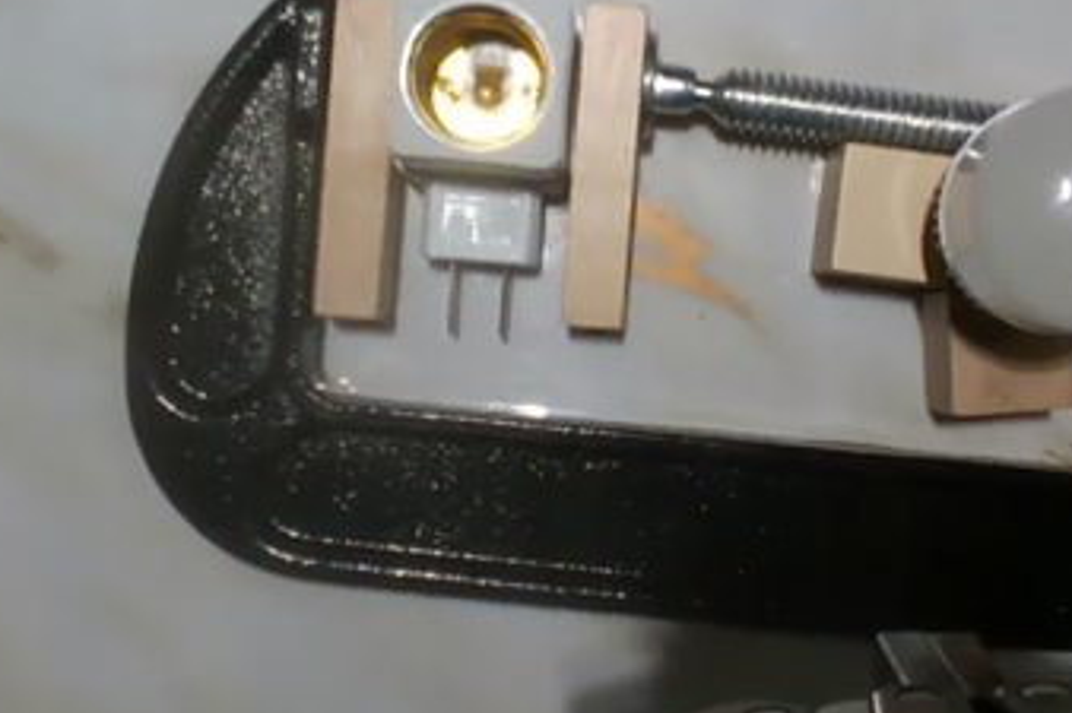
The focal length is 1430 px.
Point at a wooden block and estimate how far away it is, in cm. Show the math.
Position in the image: (616, 20)
Opposite edges: (591, 331), (614, 5)
Span in the image = sqrt((614 - 591)**2 + (331 - 5)**2) = 327 px
Real span ~ 7.5 cm
Distance from the camera = focal length * real span / span in the image = 1430 * 7.5 / 327 = 32.8 cm
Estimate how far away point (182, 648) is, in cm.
35.2
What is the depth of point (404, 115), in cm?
31.2
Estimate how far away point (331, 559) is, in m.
0.34
